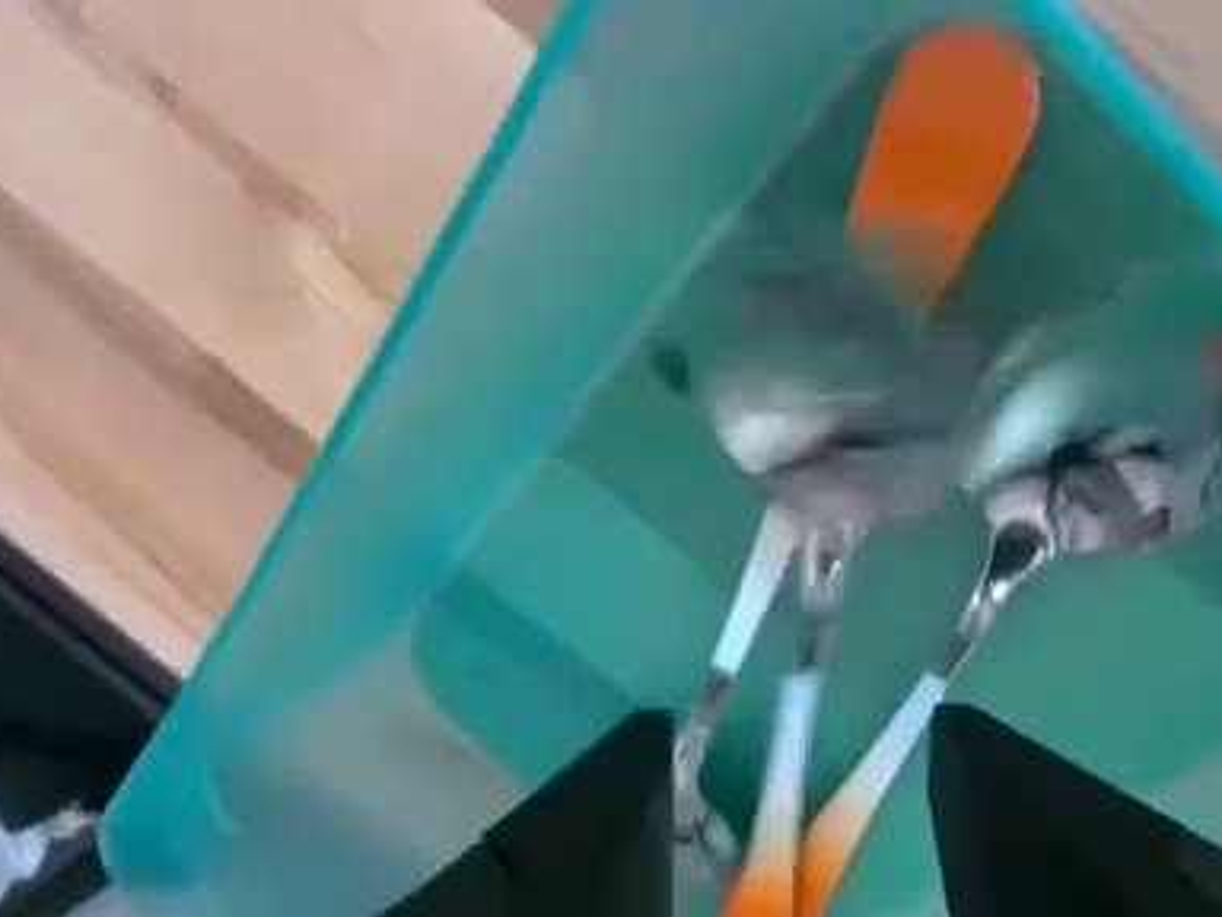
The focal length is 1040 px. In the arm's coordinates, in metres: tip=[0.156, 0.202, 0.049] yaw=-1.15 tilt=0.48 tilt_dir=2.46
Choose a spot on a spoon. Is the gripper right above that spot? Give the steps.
Spoon: at (1089, 491)
Going straight down, the gripper lands at: (944, 513)
Gap right in the image ≈ 0.019 m
Gap up in the image ≈ 0.008 m
Image right, in the arm's axes = (cos(yaw), sin(yaw)) = (cos(-1.15), sin(-1.15)) = (0.408, -0.913)
Image up, in the arm's axes = (-sin(yaw), cos(yaw)) = (0.913, 0.408)
Move = gap right × image right + gap up × image up = 0.019 × (0.408, -0.913) + 0.008 × (0.913, 0.408) = (0.015, -0.014) m
Goal = tip + move = (0.156, 0.202) + (0.015, -0.014) = (0.171, 0.188) m
Distance to move = √(0.015² + (-0.014)²) = 0.021 m
Lined up (within 0.02 m)? 0.021 ≥ 0.02, so no
